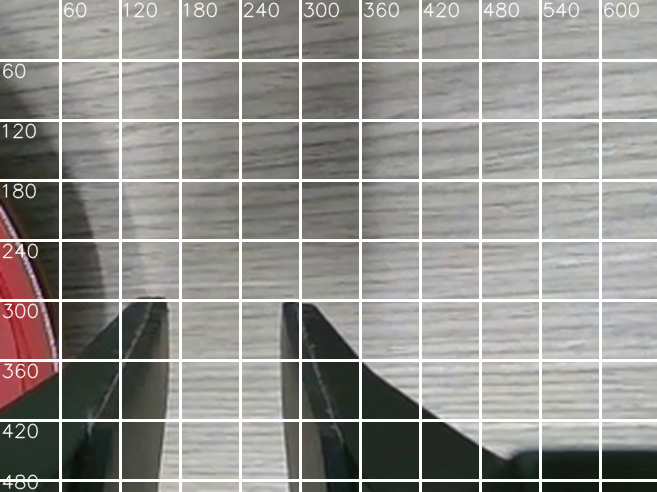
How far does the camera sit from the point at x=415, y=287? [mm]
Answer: 166 mm
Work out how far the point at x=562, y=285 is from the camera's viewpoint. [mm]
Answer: 163 mm
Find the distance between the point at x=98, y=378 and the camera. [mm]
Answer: 101 mm
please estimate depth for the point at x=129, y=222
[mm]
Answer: 166 mm
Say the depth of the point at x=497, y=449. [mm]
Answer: 180 mm
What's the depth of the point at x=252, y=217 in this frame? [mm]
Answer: 163 mm
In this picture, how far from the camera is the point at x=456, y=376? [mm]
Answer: 173 mm
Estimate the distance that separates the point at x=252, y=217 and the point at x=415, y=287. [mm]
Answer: 34 mm
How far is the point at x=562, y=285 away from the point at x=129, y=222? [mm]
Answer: 84 mm
